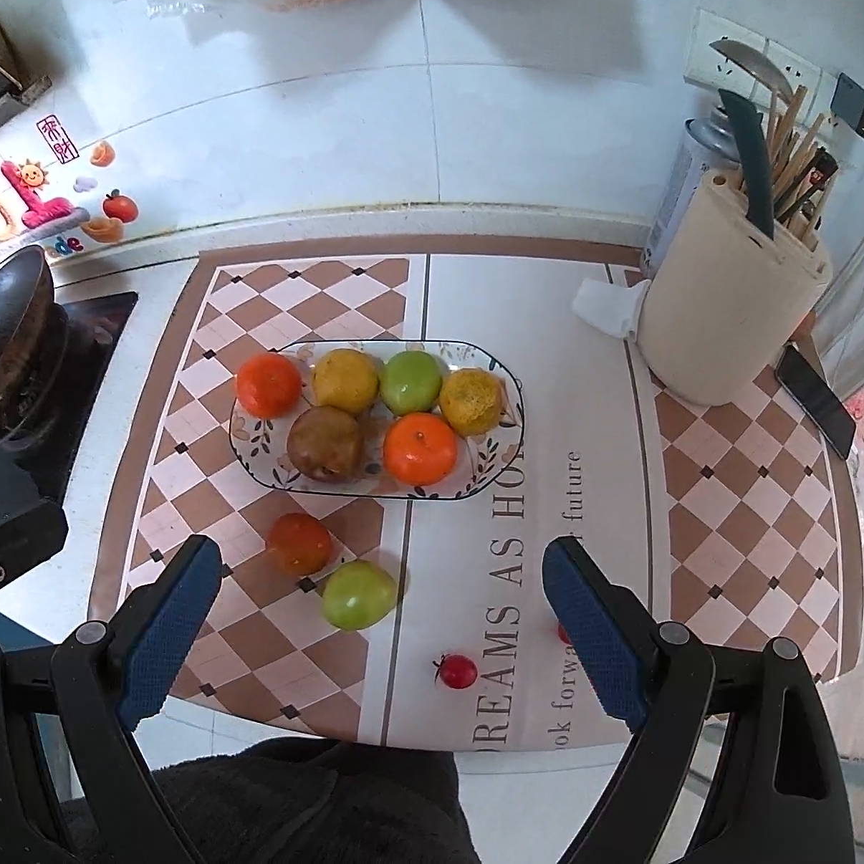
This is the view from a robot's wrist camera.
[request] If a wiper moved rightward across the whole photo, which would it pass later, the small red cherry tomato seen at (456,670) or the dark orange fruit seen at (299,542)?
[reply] the small red cherry tomato
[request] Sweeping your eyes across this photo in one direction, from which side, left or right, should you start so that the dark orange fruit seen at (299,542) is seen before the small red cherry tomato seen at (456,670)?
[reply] left
